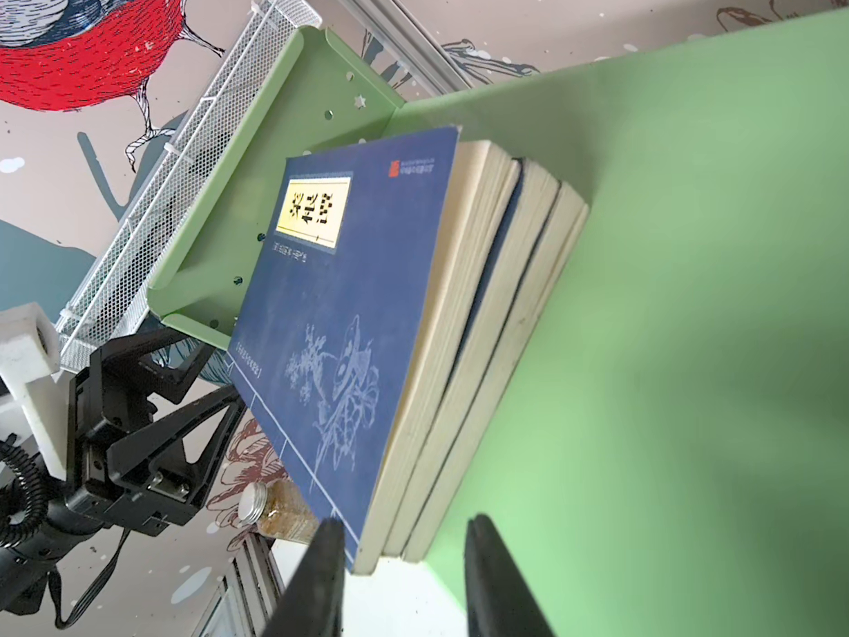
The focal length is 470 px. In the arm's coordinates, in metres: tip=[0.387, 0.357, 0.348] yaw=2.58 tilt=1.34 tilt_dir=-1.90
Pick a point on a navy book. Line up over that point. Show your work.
Navy book: at (320, 349)
Going straight down, the gripper lands at: (543, 585)
Gap right in the picture ≈ -0.058 m
Gap up in the picture ≈ 0.081 m
Picture right, in the arm's axes = (cos(yaw), sin(yaw)) = (cos(2.58), sin(2.58)) = (-0.846, 0.533)
Picture up, in the arm's axes = (-sin(yaw), cos(yaw)) = (-0.533, -0.846)
Move = gap right * picture right + gap up * picture up = -0.058 * (-0.846, 0.533) + 0.081 * (-0.533, -0.846) = (0.006, -0.099) m
New position = tip + move = (0.387, 0.357) + (0.006, -0.099) = (0.393, 0.258) m
Length of the move = sqrt(0.006^2 + (-0.099)^2) = 0.099 m
Lined up before moving (within 0.02 m)? 0.099 >= 0.02, so no
